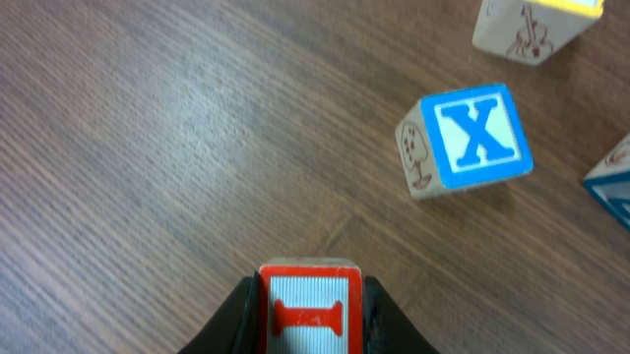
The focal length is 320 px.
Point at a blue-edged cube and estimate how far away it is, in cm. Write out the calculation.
Location: (460, 136)
Edges: (399, 153), (520, 125)
Apparent size = √((520 − 399)² + (153 − 125)²) = 124 px
Real size ≈ 4.0 cm
Distance = focal length × real size ÷ apparent size = 320 × 4.0 ÷ 124 = 10.3 cm
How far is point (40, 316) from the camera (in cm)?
11.7
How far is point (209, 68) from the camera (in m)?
0.135
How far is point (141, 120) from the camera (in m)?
0.131
